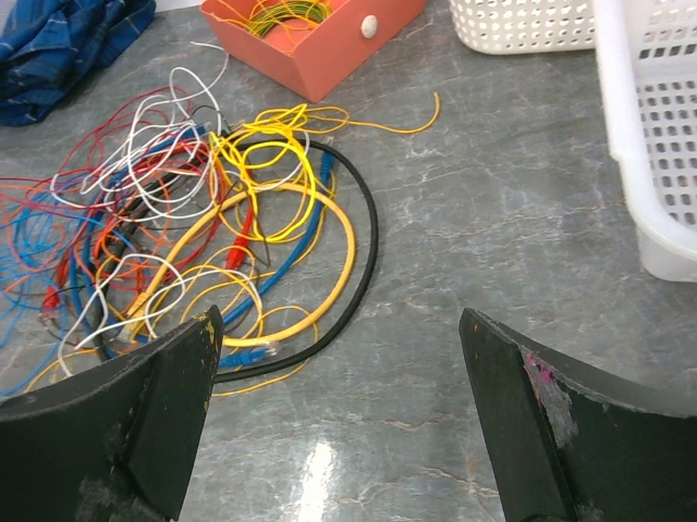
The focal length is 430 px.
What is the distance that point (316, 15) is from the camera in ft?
1.71

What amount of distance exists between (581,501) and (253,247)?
0.34 metres

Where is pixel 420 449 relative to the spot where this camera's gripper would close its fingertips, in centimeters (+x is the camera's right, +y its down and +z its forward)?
(5.0, 10.0, 12.4)

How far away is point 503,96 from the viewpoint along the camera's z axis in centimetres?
39.6

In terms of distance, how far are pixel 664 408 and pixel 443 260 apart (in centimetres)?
27.0

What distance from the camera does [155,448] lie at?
0.10 meters

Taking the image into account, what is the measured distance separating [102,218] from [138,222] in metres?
0.04

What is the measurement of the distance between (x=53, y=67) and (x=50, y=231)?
0.785ft

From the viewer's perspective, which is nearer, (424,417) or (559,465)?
(559,465)

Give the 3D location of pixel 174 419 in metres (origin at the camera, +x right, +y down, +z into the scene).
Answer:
(-0.044, 0.041, 0.109)

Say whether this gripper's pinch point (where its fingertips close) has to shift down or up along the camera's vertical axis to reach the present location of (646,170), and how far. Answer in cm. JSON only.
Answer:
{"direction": "up", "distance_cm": 6.7}

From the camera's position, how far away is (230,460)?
0.987 ft

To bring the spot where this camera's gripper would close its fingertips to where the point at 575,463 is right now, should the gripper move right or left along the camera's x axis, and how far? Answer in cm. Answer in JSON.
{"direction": "right", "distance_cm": 4.4}

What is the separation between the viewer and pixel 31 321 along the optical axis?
41.4cm

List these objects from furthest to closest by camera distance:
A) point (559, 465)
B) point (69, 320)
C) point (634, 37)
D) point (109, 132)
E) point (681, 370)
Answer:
point (109, 132) → point (69, 320) → point (634, 37) → point (681, 370) → point (559, 465)

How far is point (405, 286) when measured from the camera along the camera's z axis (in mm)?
330

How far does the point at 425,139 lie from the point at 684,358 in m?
0.26

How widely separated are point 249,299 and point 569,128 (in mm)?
307

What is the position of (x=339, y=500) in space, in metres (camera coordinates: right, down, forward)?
(-0.005, 0.153, 0.271)

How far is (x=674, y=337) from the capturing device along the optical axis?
266 mm

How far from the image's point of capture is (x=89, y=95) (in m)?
0.59

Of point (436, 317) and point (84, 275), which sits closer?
point (436, 317)

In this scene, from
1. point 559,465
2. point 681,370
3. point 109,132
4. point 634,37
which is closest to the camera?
point 559,465

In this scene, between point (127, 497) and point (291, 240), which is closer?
point (127, 497)

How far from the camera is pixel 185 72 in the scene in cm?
55.5

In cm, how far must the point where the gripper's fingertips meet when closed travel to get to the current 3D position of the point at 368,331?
17.6

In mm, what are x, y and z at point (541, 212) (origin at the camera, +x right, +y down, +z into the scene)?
(152, -39, 330)
